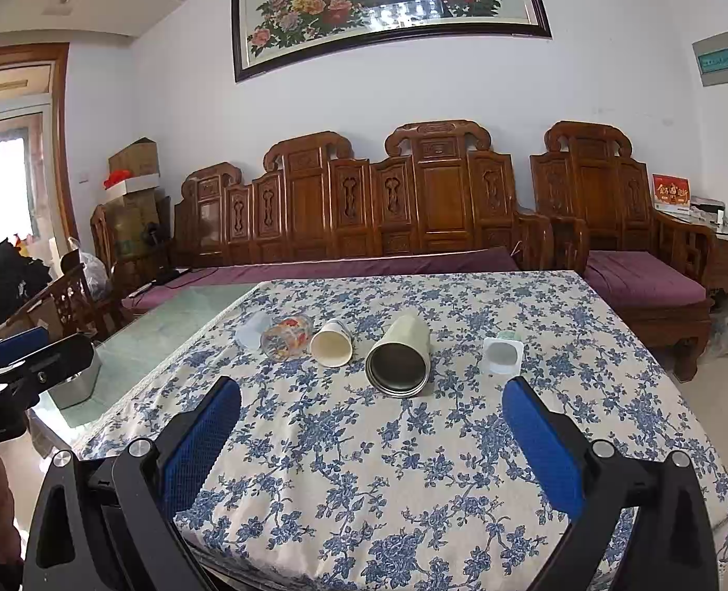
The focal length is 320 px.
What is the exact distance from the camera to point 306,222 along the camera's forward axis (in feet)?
5.536

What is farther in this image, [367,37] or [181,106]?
[181,106]

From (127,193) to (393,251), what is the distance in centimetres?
177.5

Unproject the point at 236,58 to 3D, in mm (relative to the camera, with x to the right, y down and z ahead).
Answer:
(-808, -1479, 1486)

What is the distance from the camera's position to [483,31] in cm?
114.5

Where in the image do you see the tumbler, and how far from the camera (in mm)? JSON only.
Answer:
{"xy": [400, 357], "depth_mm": 464}

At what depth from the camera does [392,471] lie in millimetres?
331

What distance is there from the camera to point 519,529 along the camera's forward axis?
22.5 centimetres

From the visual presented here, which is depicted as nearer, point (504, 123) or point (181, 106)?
point (504, 123)

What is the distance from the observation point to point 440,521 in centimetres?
25.8

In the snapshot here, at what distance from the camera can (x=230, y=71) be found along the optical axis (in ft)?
5.082

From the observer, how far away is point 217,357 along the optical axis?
61.4 cm

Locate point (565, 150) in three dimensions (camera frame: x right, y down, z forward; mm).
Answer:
(1008, -725, 1256)

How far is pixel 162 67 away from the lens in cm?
162.9

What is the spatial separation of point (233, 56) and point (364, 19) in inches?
33.93

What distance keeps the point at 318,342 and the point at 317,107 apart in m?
1.507

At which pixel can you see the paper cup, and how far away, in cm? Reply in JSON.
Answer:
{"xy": [332, 343], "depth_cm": 54.6}

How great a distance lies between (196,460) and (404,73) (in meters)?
1.776

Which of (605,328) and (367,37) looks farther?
(367,37)
